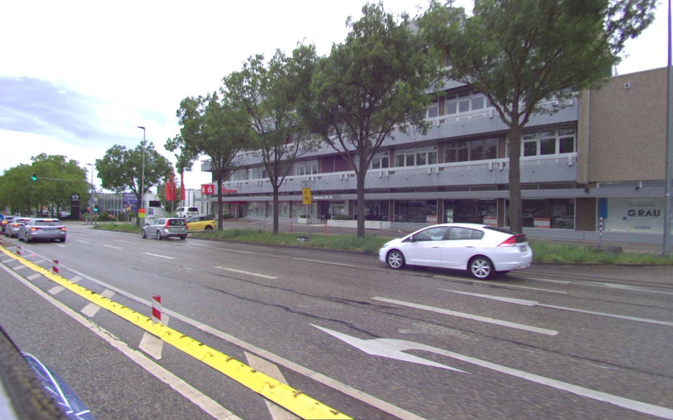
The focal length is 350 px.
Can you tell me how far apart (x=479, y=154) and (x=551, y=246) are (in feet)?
91.2

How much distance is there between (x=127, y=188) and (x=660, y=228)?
144 feet

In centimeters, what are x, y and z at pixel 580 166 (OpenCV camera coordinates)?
(1593, -263, 2234)

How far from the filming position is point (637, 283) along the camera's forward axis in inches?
342

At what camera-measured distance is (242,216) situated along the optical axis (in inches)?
2165

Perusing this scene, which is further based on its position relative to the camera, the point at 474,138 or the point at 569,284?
the point at 474,138

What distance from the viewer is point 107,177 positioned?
35255mm

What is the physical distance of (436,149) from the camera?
33503 mm

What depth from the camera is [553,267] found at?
783 cm

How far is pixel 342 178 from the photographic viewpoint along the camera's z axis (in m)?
36.3

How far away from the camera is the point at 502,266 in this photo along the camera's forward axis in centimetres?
849

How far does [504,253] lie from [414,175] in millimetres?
22679

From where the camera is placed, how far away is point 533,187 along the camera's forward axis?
2544 centimetres

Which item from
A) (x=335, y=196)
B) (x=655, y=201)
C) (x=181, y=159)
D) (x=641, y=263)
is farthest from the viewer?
(x=335, y=196)

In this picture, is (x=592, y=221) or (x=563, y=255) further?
(x=592, y=221)

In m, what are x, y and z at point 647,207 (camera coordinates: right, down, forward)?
(19.54, -0.12, 21.62)

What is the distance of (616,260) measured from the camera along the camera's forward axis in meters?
10.6

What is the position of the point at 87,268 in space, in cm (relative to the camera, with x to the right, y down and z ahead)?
(-725, 173, 1038)

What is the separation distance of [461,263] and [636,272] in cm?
539

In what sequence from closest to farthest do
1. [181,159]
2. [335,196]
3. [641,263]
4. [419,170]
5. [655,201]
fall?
[641,263]
[655,201]
[181,159]
[419,170]
[335,196]

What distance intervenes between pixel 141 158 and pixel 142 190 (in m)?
4.30

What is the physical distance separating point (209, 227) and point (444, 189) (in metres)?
21.0

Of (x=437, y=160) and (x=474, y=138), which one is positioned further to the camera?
(x=437, y=160)
